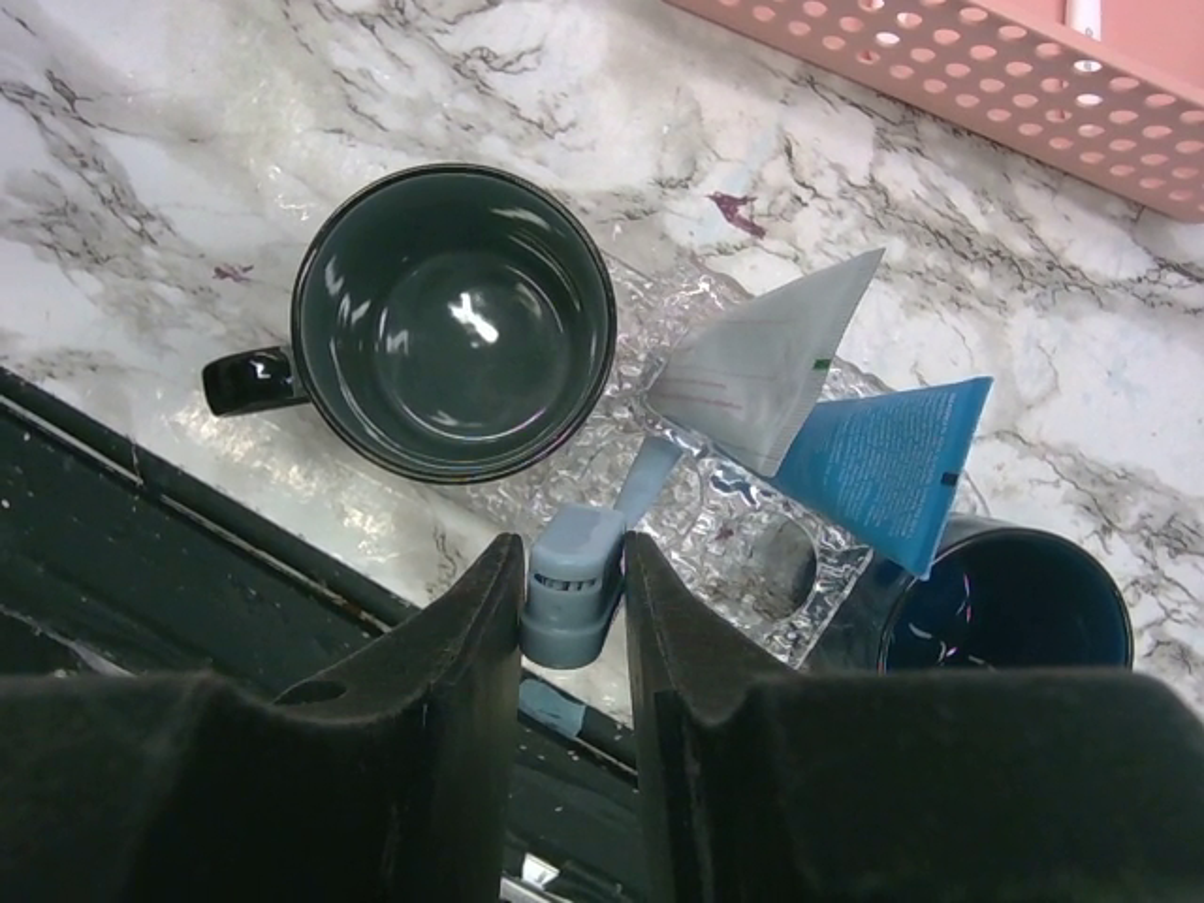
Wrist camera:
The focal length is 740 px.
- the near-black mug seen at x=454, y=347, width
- 88 millimeters
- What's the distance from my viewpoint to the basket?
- 266 millimeters
